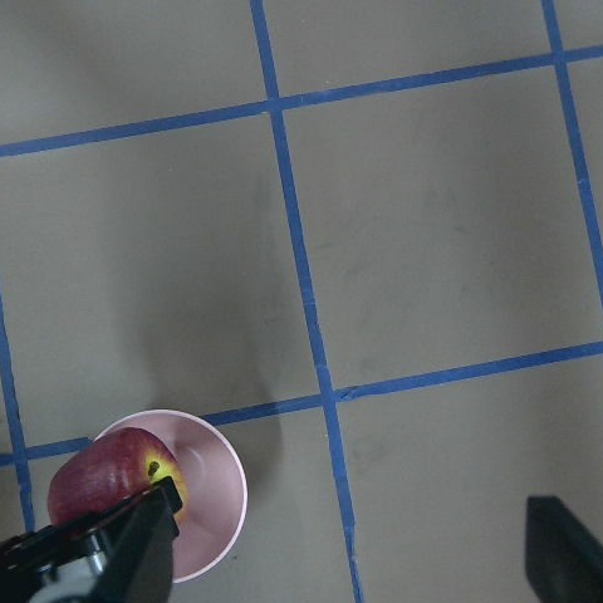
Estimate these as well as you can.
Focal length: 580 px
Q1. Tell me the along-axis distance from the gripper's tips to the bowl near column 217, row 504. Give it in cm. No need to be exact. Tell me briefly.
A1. Estimated 27cm.

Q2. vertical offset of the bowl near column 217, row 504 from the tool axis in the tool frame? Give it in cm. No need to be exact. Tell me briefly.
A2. It's 12cm down.

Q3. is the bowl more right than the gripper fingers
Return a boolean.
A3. false

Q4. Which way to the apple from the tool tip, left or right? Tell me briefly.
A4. Left.

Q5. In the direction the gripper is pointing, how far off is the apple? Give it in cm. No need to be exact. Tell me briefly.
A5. 18cm in the pointing direction.

